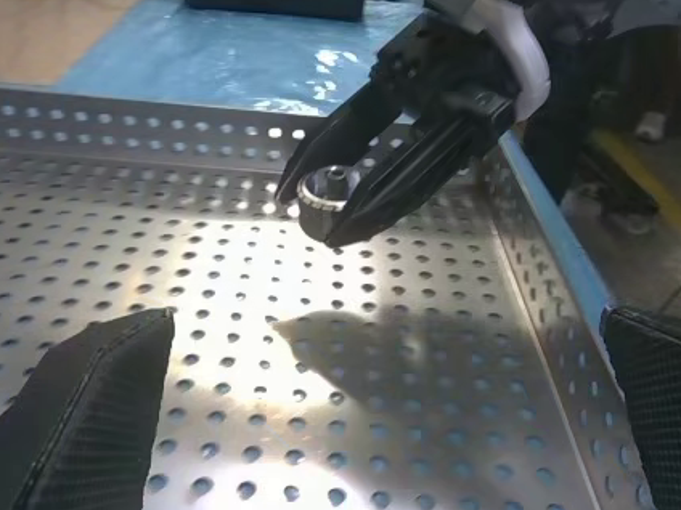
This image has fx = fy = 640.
Pixel (x=134, y=204) appears at a camera distance of 350 millimeters.
Seen from the camera, pixel (x=209, y=130) lies further off than pixel (x=277, y=387) by about 145 millimeters.
Between pixel (x=211, y=121) and pixel (x=257, y=374), the one lying at greater depth is pixel (x=211, y=121).
Looking through the camera, pixel (x=569, y=348) is about 255 millimeters away.
